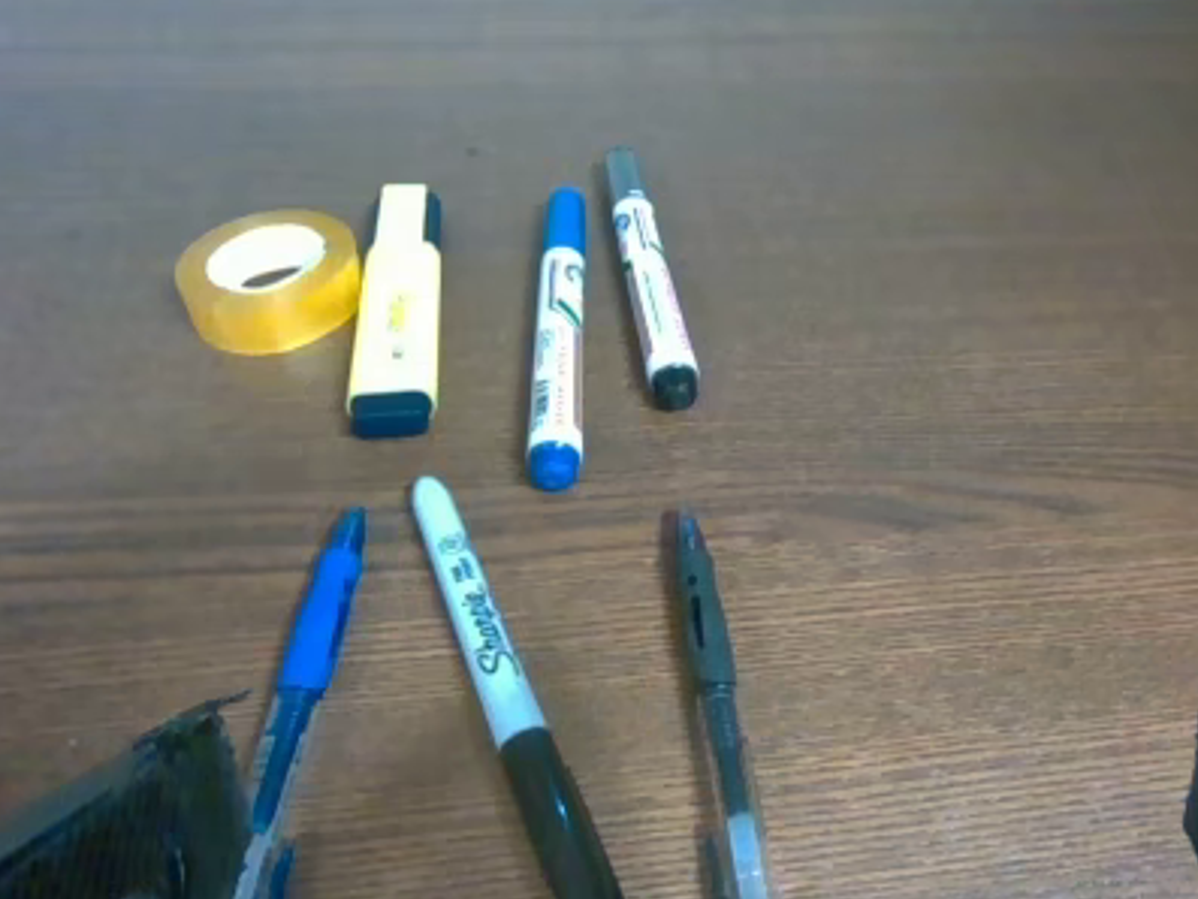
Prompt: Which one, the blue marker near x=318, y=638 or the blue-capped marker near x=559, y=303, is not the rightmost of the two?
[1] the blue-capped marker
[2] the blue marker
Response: [2] the blue marker

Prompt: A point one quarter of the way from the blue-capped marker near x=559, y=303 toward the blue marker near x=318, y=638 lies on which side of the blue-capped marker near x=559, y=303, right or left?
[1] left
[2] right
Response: [1] left

